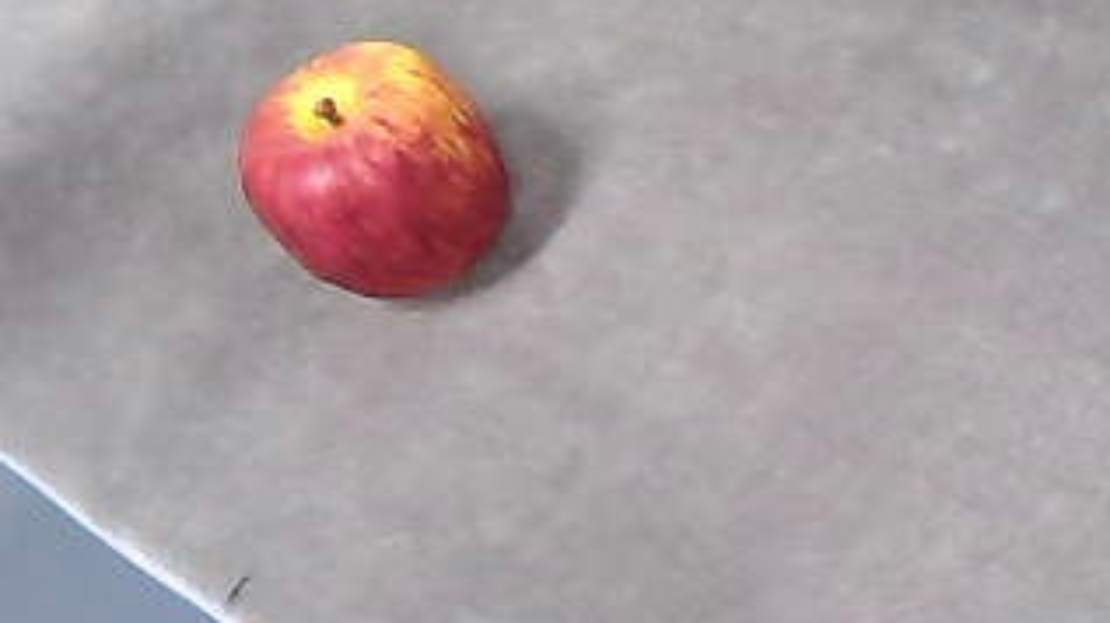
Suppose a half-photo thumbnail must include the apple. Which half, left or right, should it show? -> left
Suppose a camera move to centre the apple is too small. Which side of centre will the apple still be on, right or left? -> left
